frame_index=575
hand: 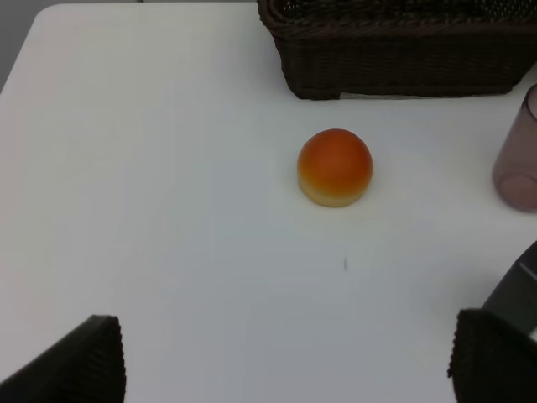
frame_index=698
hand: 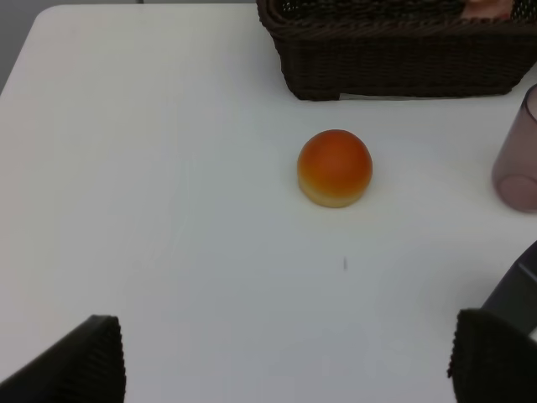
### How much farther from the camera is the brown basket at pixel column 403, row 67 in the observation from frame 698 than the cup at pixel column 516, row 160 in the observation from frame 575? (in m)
0.071 meters

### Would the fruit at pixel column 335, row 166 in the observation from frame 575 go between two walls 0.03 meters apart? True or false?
False

